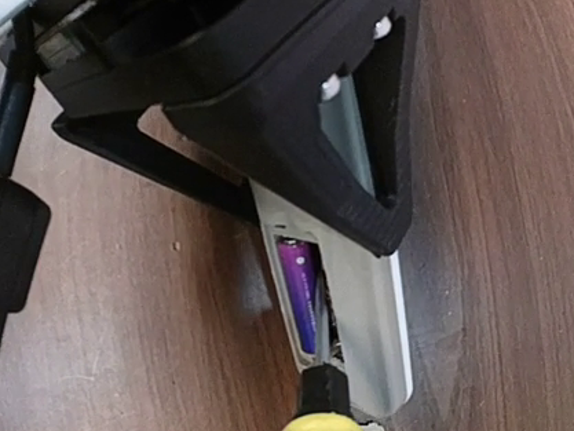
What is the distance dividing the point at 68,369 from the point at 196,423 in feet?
0.200

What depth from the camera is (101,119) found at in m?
0.120

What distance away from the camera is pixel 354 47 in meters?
0.079

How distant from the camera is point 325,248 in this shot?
0.429ft

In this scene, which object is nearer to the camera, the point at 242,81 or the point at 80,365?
the point at 242,81

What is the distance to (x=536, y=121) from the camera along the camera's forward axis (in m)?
0.211

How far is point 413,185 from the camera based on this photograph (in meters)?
0.203

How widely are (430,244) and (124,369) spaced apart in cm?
14.4

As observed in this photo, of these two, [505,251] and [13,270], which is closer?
[13,270]

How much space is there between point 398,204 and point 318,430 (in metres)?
0.061

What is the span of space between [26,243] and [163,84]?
3.6cm

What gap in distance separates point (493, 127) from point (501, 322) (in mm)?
94

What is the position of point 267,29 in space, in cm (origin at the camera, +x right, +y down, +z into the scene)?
(-0.3, -2.6, 6.3)

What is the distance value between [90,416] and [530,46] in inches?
11.23

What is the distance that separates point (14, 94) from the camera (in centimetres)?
7.6

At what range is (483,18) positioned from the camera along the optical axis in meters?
0.218

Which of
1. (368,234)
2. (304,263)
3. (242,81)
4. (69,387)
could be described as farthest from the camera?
(69,387)

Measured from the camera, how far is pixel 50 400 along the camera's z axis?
181 mm

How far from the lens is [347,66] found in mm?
79

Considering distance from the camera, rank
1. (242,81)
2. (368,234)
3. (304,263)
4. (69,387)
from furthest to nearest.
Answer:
(69,387)
(304,263)
(368,234)
(242,81)

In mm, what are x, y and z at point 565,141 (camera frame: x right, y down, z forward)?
(144, -38, 210)

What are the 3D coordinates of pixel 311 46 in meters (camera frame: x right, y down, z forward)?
(0.004, -0.026, 0.069)
